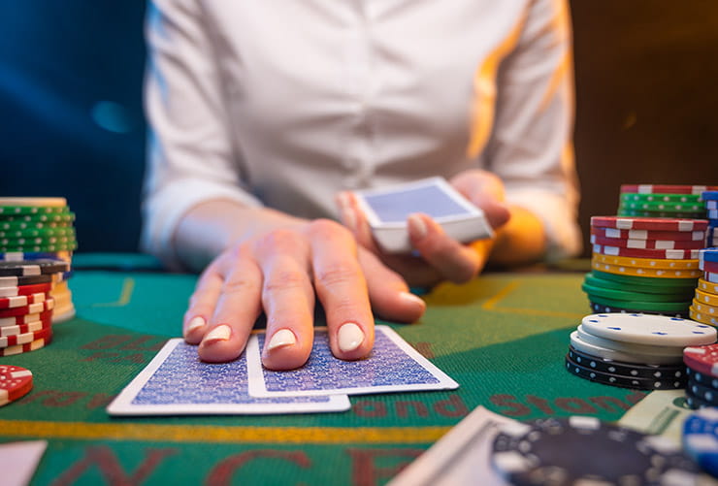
Please tell me whether the red casino chip near (648,234) or the playing card near (206,389) is farther from the camera.
red casino chip
Which object lies further away from the lens, the green casino chip near (637,287) or the casino chip near (649,330)?
green casino chip
i need the depth for the surface at (401,392)
(in mm) Just the number.
228
Estimate how far the red casino chip near (648,234) lies from the casino chip near (649,330) in the physical scene. (in mm) Just the number.
50
Work out how far the surface at (640,287) is from the camera's viewpoint. (in mm) Just the number.
282
Tell me the distance from the camera to the surface at (352,212). (in mm) Just the number.
377
Looking at this photo, what's the depth of the surface at (18,301)? (in mm) Just the number.
267
